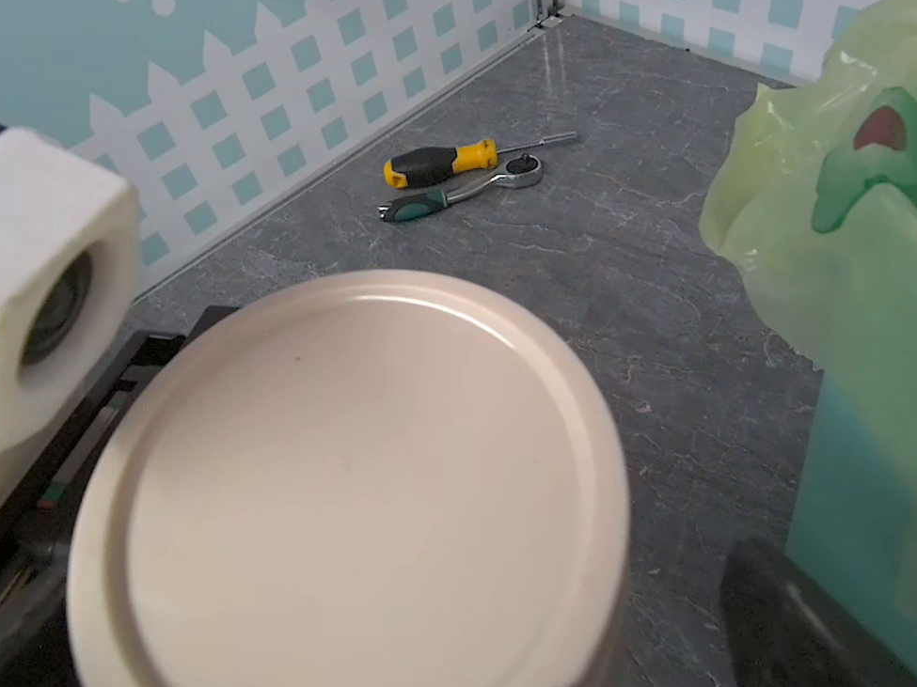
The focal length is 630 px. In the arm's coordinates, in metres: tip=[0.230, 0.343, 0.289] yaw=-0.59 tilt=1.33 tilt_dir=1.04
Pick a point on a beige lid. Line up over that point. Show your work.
Beige lid: at (347, 563)
Going straight down, the gripper lands at: (402, 610)
Offset right in the image ≈ -0.004 m
Offset up in the image ≈ 0.001 m
Image right, in the arm's axes = (cos(yaw), sin(yaw)) = (cos(-0.59), sin(-0.59)) = (0.831, -0.556)
Image up, in the arm's axes = (-sin(yaw), cos(yaw)) = (0.556, 0.831)
Move = offset right * image right + offset up * image up = -0.004 * (0.831, -0.556) + 0.001 * (0.556, 0.831) = (-0.003, 0.003) m
Target = tip + move = (0.230, 0.343) + (-0.003, 0.003) = (0.227, 0.346) m
Distance to move = sqrt((-0.003)^2 + 0.003^2) = 0.004 m
Already lined up (within 0.02 m)? 0.004 < 0.02, so yes
